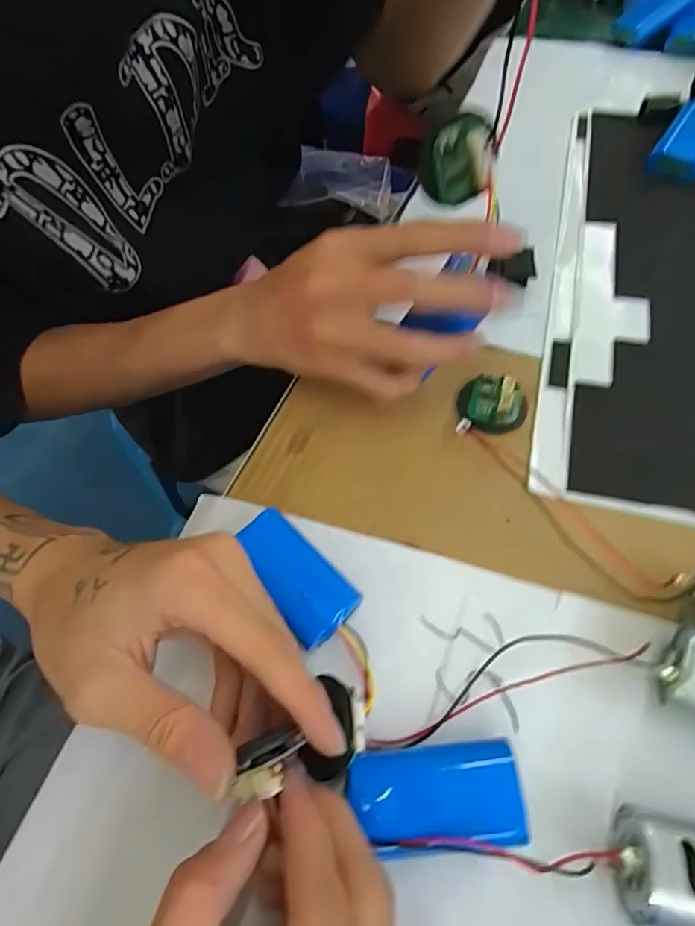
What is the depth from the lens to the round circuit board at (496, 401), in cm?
28.7
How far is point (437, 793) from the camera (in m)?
0.191
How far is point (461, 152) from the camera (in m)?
0.218
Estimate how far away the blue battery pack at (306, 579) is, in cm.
25.0
